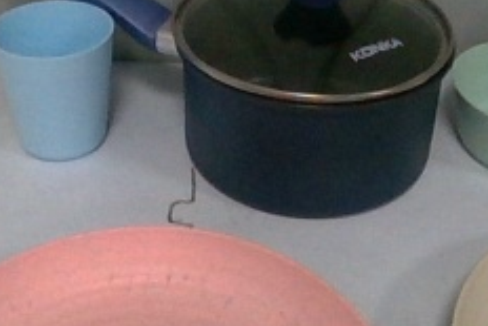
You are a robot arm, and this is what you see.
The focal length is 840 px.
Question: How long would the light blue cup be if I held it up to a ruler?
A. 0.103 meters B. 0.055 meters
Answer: A

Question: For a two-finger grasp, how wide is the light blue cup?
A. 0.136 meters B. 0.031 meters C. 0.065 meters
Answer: C

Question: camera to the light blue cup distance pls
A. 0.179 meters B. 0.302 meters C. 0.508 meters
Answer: C

